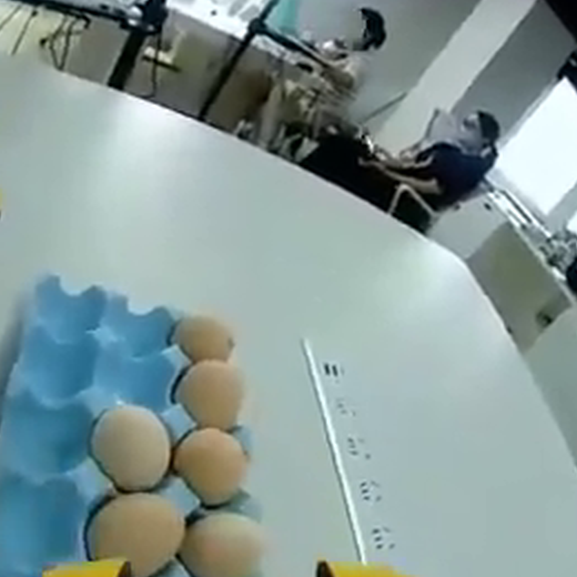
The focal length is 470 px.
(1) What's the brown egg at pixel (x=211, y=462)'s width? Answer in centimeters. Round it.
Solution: 4 centimeters
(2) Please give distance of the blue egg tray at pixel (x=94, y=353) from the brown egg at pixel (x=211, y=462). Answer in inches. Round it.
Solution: 4 inches
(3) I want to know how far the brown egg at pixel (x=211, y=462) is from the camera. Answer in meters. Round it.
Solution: 0.24 meters
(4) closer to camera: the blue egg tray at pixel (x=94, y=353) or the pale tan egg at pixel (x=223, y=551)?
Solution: the pale tan egg
